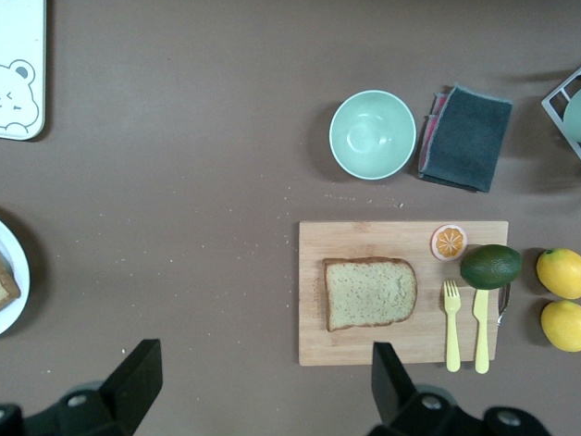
Question: Work out how far pixel <162, 248> is from the camera's viewpoint. (Unit: inches)
Answer: I'd estimate 22.0 inches.

Question: What's the depth to pixel <404, 352> in inches?
Answer: Roughly 22.9 inches.

Question: From this vantage point, how far off is pixel <30, 101> in inches?
Answer: Approximately 20.3 inches.

Question: Depth of pixel <254, 57> from the viewer in inches?
Answer: About 20.5 inches.

Question: how far pixel <404, 355> from pixel <404, 352>
(Unit: inches)
Answer: Straight line: 0.2 inches.

Question: How far is pixel <30, 101> from pixel <184, 136> in inches?
Answer: 8.8 inches

